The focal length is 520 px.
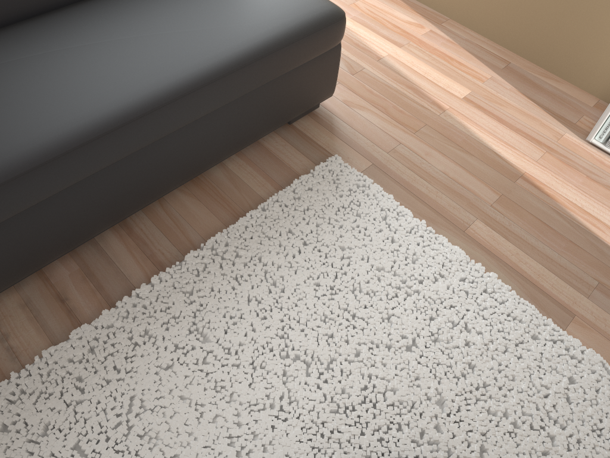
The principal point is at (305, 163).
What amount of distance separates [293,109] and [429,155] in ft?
1.84

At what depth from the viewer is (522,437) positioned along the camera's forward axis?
1.33m

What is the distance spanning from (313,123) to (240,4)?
56cm

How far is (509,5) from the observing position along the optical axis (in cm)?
248

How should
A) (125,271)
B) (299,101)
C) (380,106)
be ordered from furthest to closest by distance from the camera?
(380,106)
(299,101)
(125,271)

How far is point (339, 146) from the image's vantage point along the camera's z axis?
2037 millimetres

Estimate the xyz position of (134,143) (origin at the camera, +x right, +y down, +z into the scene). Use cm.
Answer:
(-47, -6, 144)

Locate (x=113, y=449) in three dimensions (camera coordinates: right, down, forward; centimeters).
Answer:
(-46, 68, 125)

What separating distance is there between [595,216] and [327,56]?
1.13 meters

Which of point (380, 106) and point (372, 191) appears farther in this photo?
point (380, 106)

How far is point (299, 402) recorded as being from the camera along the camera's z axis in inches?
53.0

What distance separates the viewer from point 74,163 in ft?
4.37

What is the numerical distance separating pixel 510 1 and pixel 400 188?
1185mm

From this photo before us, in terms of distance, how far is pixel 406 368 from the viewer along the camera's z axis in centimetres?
143

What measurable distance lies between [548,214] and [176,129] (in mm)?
1330

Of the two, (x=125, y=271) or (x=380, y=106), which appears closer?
(x=125, y=271)

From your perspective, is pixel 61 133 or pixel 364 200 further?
pixel 364 200

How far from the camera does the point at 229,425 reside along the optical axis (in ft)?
4.28

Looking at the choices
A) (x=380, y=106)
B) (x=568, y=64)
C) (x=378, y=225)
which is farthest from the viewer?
(x=568, y=64)

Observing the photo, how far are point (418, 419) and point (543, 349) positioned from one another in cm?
44

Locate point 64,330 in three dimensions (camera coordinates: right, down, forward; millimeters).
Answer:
(-669, 463, 1459)

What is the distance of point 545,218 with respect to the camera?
187cm

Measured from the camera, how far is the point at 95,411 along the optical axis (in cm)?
130
